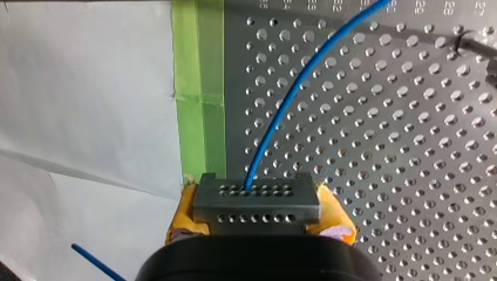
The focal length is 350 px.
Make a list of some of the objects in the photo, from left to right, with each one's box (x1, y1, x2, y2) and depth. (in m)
1. white paper sheet: [0, 157, 177, 281]; 0.479 m
2. white paper sheet: [0, 1, 182, 197]; 0.373 m
3. green tape: [172, 0, 226, 180]; 0.313 m

